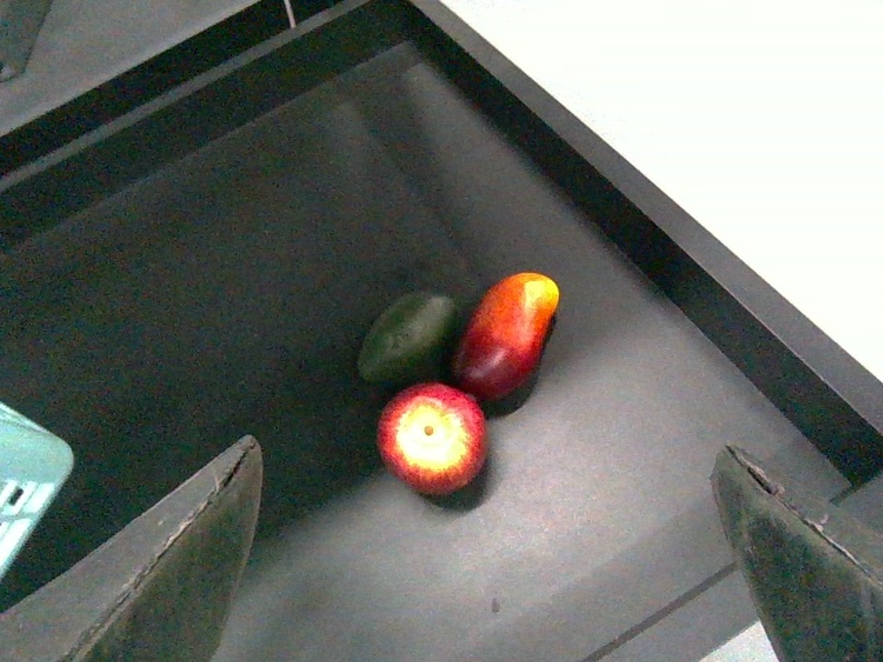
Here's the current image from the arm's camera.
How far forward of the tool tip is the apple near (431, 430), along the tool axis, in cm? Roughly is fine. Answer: 22 centimetres.
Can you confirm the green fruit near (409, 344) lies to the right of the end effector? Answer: No.
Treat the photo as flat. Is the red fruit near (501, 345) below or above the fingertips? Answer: Above.
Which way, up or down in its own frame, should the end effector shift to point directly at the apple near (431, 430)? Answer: Down.
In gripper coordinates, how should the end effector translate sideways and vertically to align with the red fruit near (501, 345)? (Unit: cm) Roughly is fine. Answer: Right 4 centimetres / down 14 centimetres.
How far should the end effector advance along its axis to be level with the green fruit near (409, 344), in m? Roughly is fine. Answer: 0.31 metres.
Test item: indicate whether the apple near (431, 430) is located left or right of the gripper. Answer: Left.
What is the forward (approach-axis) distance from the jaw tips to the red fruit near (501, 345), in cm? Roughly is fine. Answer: 28 centimetres.
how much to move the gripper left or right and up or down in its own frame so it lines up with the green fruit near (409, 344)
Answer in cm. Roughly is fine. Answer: Left 4 centimetres / down 16 centimetres.
